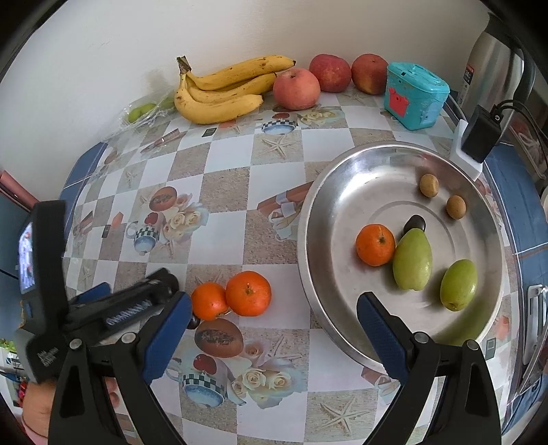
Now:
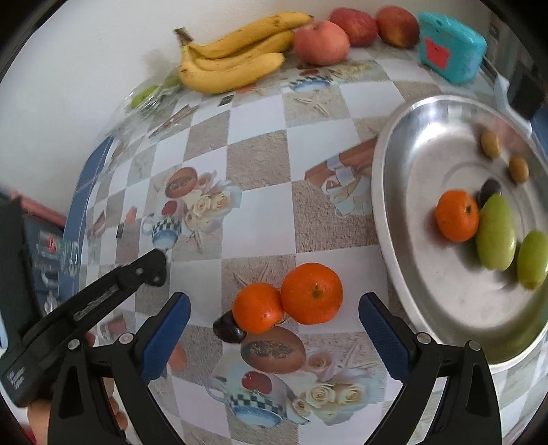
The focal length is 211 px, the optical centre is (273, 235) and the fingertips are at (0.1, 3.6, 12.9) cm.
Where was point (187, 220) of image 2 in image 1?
[165, 231]
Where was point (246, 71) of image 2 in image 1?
[229, 108]
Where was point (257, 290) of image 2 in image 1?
[209, 287]
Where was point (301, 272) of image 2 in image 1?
[241, 276]
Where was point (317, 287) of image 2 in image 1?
[249, 286]
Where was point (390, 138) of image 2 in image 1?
[325, 181]
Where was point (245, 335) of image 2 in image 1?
[199, 323]
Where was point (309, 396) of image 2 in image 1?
[245, 379]
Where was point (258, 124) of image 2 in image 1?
[230, 158]
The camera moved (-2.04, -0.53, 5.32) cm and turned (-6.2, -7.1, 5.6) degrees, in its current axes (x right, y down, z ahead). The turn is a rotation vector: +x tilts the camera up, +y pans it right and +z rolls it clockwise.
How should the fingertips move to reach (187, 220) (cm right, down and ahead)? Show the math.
Match in image 1: (165, 231)
Lens distortion: small
Corrected for the turn = (165, 231) rotated by (6.2, 7.1, -5.6) degrees = (195, 218)
Disparity in x = 195 − 187 = 8 px, too small to triangulate
Estimated depth ≈ 20.7 cm
Right of the camera ≈ -8.9 cm
Down from the camera ≈ -1.5 cm
From the fingertips = (right, down, depth) − fingertips = (-8.9, -1.5, 20.7) − (0.1, 3.6, 12.9) = (-9.0, -5.1, 7.8) cm
Would closing now pinch that exact spot? no
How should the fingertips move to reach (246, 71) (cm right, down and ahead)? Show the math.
Match in image 1: (229, 108)
Lens distortion: too large to triangulate
Estimated depth ≈ 21.2 cm
Right of the camera ≈ -3.5 cm
Down from the camera ≈ -21.5 cm
From the fingertips = (right, down, depth) − fingertips = (-3.5, -21.5, 21.2) − (0.1, 3.6, 12.9) = (-3.6, -25.1, 8.3) cm
Would closing now pinch that exact spot? no
